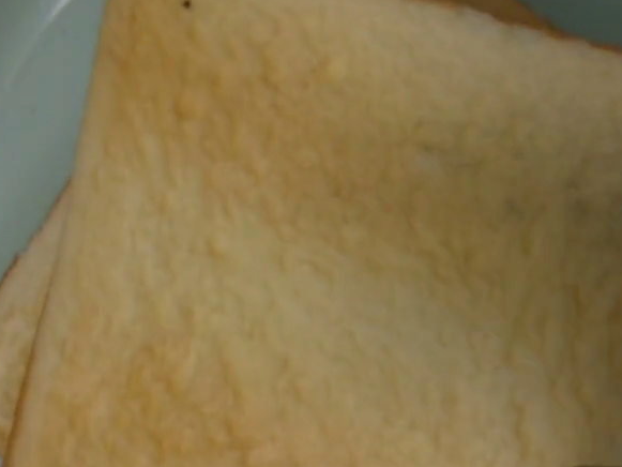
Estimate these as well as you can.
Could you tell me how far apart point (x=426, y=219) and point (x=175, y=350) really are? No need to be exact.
0.05 m
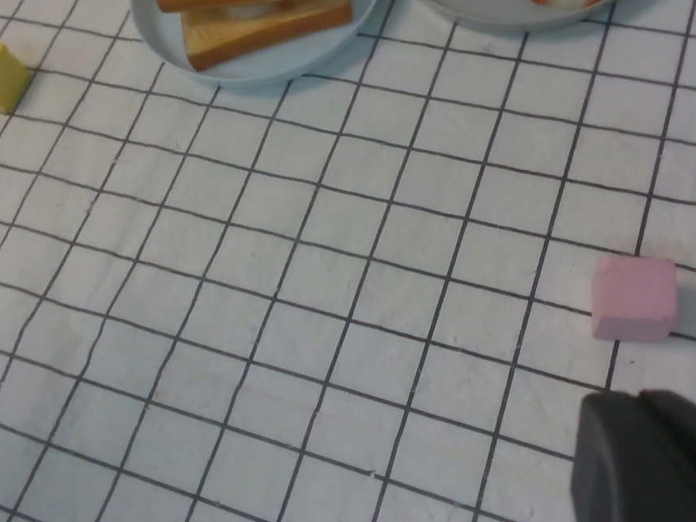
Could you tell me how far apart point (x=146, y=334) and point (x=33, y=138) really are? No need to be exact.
0.18 m
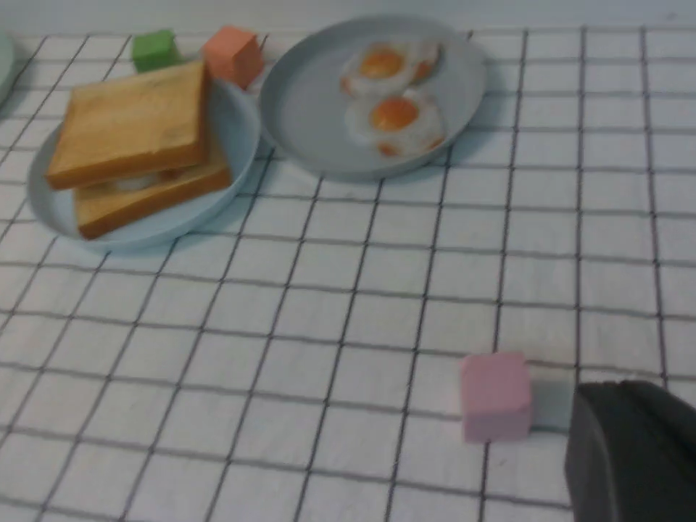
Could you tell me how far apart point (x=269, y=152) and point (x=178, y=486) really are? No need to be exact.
0.28 m
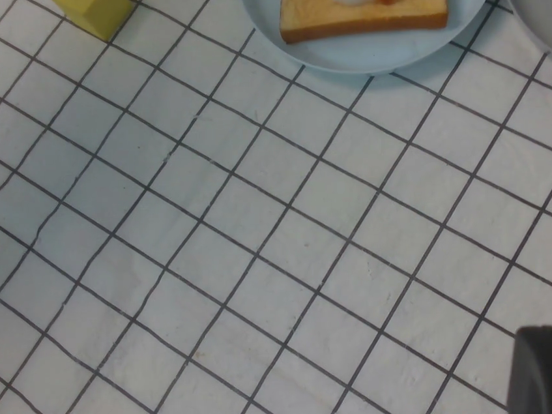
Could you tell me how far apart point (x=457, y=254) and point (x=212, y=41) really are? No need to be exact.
0.24 m
